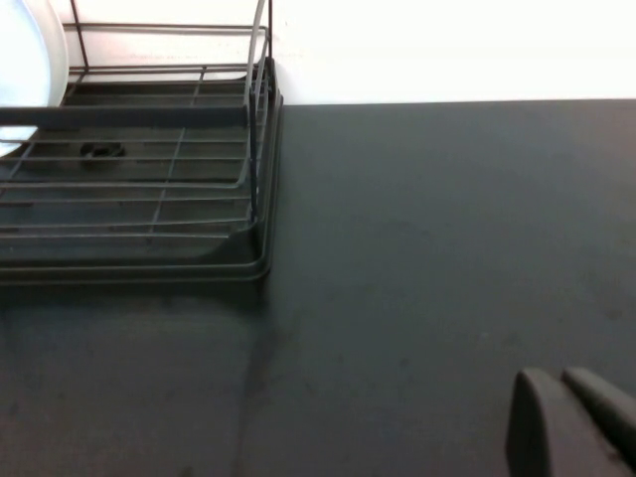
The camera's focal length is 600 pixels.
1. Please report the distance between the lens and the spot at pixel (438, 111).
23.7 inches.
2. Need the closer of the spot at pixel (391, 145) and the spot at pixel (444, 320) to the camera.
The spot at pixel (444, 320).
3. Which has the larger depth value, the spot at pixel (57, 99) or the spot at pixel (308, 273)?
The spot at pixel (57, 99).
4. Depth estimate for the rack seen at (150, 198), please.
18.7 inches.
